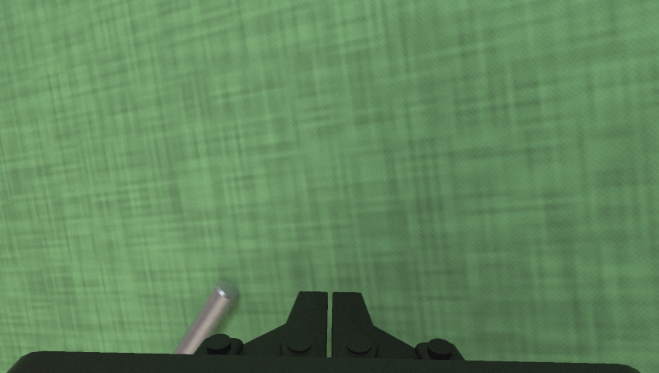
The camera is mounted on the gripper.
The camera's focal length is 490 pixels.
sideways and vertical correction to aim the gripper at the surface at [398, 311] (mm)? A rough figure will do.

Shift 17 mm right and 5 mm down.

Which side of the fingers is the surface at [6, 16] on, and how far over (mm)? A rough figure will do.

106 mm left, roughly.

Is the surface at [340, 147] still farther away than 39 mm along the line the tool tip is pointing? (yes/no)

no

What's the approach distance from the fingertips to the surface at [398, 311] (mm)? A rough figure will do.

I'd say 6 mm.

